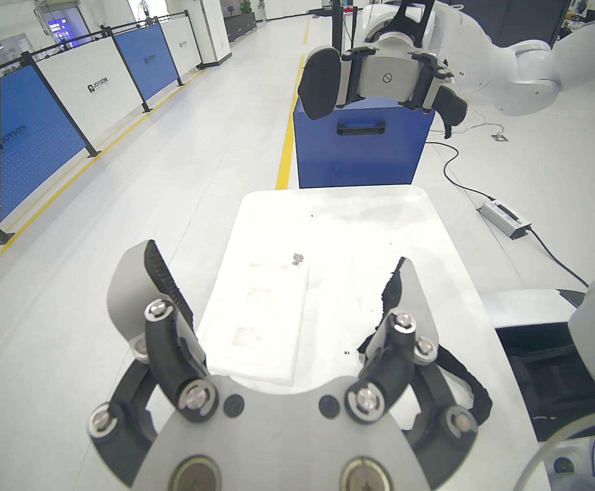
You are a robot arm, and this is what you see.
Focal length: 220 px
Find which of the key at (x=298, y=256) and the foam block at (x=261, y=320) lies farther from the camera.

Looks like the key.

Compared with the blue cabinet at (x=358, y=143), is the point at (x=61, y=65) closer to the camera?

no

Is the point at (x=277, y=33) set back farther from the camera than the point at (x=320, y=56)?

yes

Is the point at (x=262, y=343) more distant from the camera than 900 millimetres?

no

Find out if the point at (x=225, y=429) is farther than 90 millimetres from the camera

no

